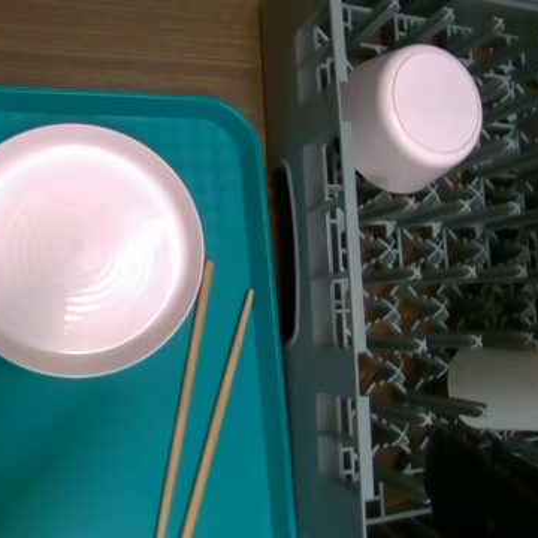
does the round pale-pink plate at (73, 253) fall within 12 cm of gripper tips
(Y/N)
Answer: N
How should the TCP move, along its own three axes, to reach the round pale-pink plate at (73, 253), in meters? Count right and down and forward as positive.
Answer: -0.094, 0.078, 0.266
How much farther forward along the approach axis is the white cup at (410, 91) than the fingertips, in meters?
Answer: 0.314
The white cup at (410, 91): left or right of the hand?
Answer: right
